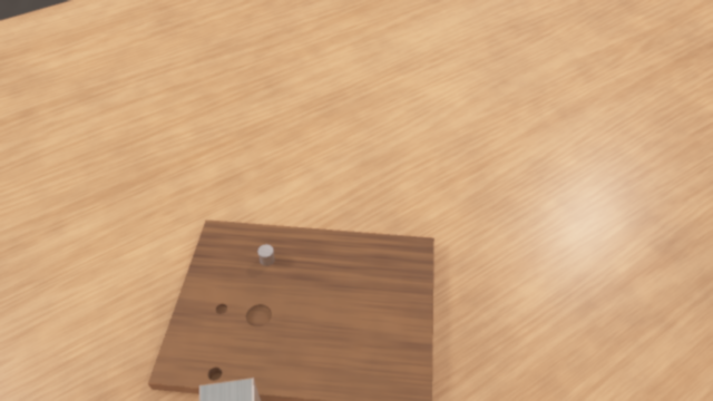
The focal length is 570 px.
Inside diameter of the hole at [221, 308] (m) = 0.009
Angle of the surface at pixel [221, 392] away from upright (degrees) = 90
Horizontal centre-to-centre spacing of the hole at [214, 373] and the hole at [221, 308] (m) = 0.049
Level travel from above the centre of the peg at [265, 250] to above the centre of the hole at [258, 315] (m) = 0.048
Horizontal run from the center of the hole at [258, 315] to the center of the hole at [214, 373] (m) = 0.050
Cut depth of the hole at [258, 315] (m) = 0.004
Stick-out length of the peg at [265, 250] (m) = 0.012
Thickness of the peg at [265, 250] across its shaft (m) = 0.011
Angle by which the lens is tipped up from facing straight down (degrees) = 41
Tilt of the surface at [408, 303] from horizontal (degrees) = 0
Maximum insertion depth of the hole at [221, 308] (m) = 0.003
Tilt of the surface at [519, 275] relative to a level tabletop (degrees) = 0
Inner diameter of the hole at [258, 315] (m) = 0.018
